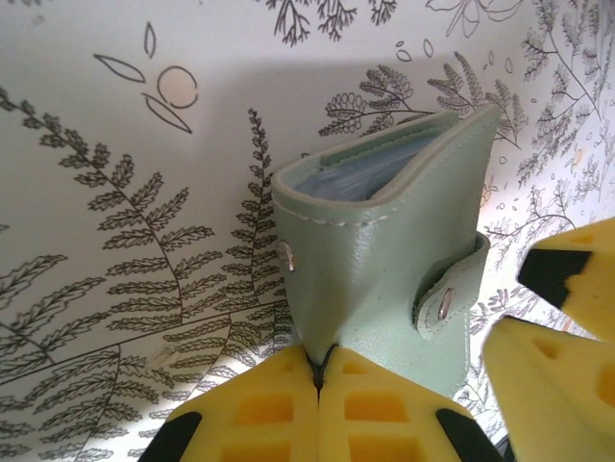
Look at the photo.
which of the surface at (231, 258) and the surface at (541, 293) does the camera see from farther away The farther one is the surface at (541, 293).
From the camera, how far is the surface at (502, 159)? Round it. 0.15 m or so.
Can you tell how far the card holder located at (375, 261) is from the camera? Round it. Maybe 0.07 m.
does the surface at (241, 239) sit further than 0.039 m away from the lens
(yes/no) yes
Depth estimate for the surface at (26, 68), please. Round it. The camera is 0.05 m from the surface at (26, 68).
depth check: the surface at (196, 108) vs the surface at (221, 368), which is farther The more distant is the surface at (221, 368).
